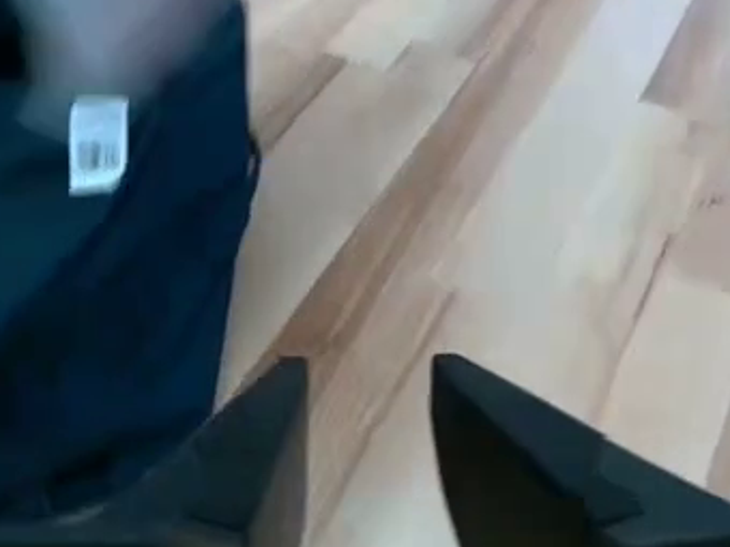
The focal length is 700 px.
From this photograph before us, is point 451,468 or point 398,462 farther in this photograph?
point 398,462

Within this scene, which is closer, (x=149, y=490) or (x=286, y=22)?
(x=149, y=490)

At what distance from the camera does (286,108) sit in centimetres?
39.3

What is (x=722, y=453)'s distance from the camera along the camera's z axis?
0.280m

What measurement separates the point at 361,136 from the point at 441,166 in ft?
0.155

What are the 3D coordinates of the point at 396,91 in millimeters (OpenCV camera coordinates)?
(17, -105, 401)

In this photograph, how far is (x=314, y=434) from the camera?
0.931 ft

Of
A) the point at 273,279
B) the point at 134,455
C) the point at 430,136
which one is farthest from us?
the point at 430,136

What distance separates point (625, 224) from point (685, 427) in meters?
0.104

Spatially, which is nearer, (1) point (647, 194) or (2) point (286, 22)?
(1) point (647, 194)

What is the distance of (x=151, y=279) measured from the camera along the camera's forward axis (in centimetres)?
26.2

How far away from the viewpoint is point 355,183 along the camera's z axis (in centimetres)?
36.1

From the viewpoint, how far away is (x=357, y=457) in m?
0.278

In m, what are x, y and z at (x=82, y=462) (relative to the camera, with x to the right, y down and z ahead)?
(-0.107, 0.071, 0.255)

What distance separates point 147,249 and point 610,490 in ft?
0.725

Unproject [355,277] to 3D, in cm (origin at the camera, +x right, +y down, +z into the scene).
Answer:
(-0.5, 0.2, 32.7)

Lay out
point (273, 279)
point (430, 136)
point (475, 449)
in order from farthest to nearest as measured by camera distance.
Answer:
point (430, 136), point (273, 279), point (475, 449)

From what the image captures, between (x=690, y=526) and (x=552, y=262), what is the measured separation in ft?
0.917

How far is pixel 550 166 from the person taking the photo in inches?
14.43

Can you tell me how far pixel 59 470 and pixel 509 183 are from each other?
247mm

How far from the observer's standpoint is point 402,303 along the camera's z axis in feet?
1.047

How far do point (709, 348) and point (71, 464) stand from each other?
26.5cm

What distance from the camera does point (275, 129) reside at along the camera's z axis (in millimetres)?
384
